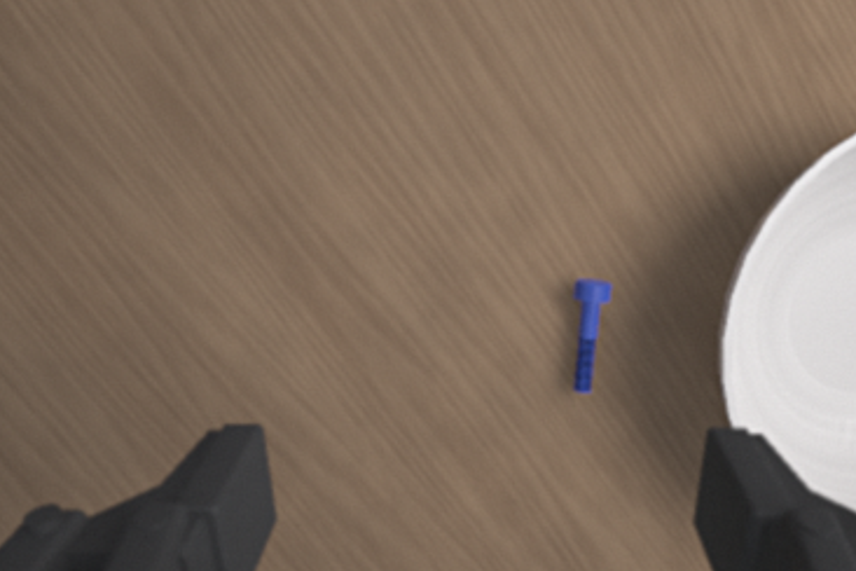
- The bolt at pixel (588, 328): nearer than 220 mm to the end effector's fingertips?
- Yes
